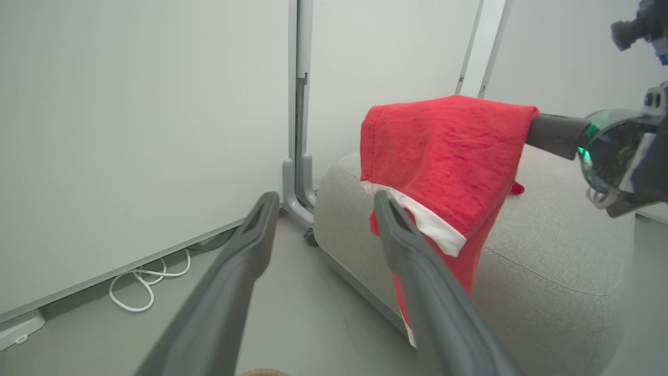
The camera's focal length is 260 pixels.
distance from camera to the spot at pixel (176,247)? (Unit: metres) 0.683 m
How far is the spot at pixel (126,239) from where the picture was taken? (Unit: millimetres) 586 mm
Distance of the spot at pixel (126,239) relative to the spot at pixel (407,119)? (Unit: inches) 27.3 in
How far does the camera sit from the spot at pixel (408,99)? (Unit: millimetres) 1161 mm
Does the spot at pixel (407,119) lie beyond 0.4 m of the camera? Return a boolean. False
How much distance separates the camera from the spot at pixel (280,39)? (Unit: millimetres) 658 mm
